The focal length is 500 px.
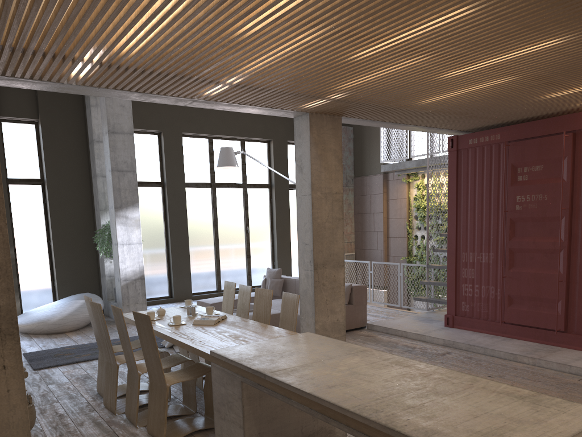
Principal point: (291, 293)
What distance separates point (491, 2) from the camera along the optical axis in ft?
10.4

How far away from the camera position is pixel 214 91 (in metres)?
5.03

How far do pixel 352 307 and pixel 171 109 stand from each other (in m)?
7.23

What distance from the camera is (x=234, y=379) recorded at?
12.4ft

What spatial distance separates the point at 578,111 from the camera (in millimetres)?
6648

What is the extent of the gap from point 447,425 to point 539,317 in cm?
537

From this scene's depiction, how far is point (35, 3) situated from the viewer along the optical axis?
2.94 meters

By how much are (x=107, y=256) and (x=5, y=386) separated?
27.2ft

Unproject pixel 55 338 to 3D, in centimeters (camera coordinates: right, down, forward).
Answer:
(-429, 81, 907)

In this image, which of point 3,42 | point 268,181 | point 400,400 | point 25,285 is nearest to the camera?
point 400,400

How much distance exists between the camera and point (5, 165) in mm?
10411

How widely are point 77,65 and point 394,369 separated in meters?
3.48

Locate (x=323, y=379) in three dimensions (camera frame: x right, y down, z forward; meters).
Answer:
(0.21, 0.55, 3.23)

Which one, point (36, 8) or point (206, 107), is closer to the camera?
point (36, 8)

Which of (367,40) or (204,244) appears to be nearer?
(367,40)

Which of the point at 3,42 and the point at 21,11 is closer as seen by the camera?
the point at 21,11

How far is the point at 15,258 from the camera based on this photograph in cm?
1065

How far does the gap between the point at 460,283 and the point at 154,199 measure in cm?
788

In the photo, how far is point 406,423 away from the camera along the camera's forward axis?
97.7 inches

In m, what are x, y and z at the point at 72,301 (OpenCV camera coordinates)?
(-4.33, 0.15, 9.87)

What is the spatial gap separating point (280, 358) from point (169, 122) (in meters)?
10.2

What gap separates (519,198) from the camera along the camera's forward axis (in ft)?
23.3

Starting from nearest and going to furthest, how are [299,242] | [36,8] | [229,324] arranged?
[36,8], [229,324], [299,242]
